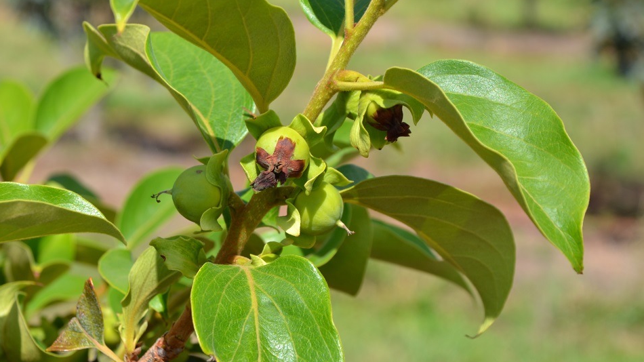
estimated width of the small unripe persimmon at pixel x=279, y=156 (centimetres):
2.0
